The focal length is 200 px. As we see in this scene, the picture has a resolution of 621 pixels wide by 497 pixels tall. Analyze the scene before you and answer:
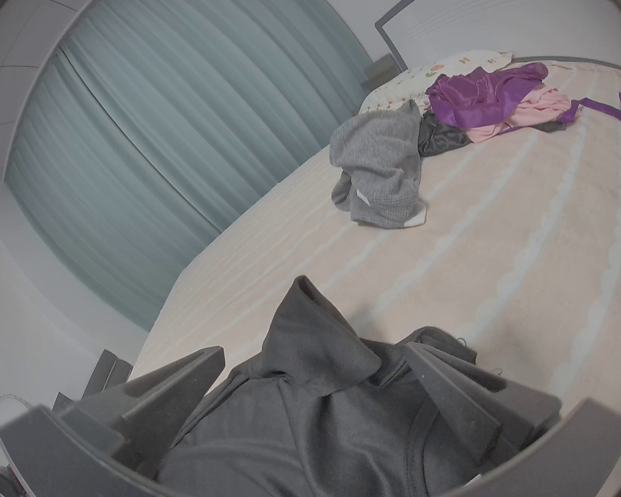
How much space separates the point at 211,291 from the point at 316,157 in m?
0.773

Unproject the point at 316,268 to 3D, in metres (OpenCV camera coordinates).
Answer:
(0.009, 0.029, 0.290)

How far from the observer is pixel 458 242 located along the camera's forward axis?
0.171 metres

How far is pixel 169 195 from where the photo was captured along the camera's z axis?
1.230 m

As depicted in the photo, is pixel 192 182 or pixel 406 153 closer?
pixel 406 153

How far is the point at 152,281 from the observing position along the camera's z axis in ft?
4.966

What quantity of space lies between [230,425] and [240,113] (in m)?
1.479

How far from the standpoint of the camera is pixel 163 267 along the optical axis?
1477 millimetres

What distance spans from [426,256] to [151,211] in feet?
5.681

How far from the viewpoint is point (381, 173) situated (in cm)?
23.2

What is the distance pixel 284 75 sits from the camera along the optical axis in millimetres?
1039

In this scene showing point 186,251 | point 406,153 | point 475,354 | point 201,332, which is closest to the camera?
point 475,354

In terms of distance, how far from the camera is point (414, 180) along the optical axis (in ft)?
0.907

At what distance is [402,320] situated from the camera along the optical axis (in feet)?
0.518

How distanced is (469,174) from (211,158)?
142.0cm

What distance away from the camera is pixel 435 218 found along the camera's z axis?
0.212 m

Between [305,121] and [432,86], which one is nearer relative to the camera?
[432,86]

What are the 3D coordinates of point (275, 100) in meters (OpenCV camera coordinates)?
(-0.227, -0.971, 1.111)

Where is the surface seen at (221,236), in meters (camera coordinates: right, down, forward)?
(-0.508, -0.070, 1.073)

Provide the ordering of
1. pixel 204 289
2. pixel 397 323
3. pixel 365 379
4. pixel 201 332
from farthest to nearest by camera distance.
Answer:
pixel 204 289
pixel 201 332
pixel 397 323
pixel 365 379

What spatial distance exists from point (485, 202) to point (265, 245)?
44.4 cm

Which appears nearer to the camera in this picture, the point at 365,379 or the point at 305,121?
the point at 365,379

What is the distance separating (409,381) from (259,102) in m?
1.489
